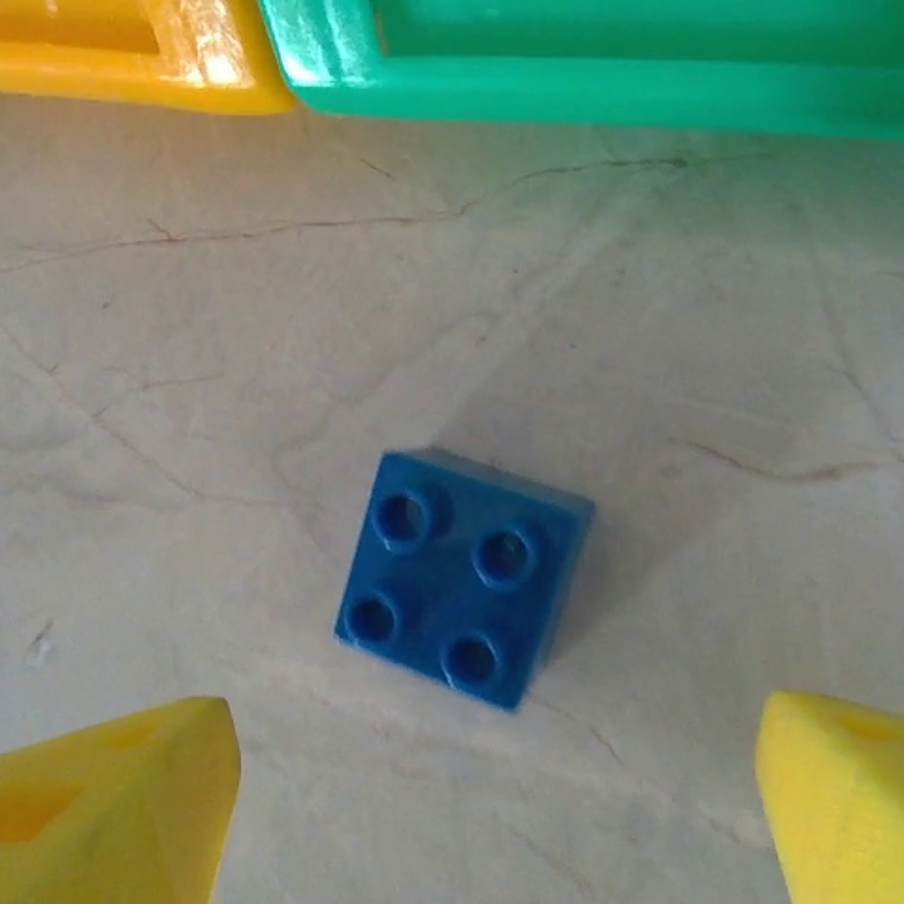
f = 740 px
How far must the jaws travel forward to reach the level of the blue lego?

Around 24 millimetres

Depth to the orange bin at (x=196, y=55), please.

Around 97 millimetres

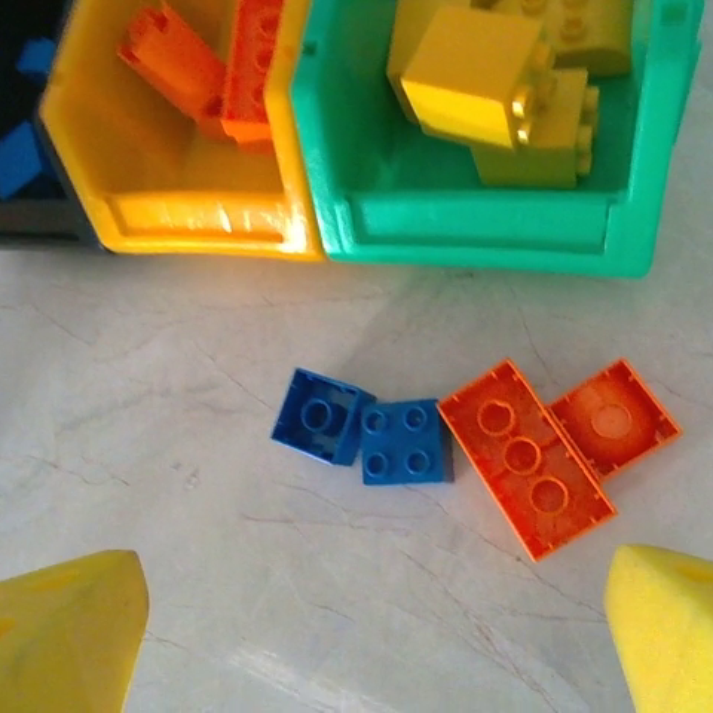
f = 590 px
How far must the jaws travel forward to reach the level of the small blue lego at (x=36, y=60)?

Around 309 millimetres

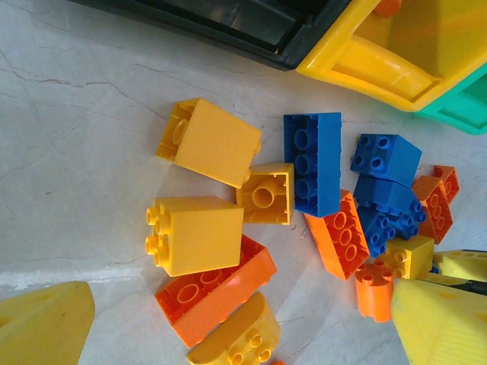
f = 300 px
How far must the jaws travel forward to reach the level of the yellow cube at (x=205, y=140)?

Around 64 millimetres

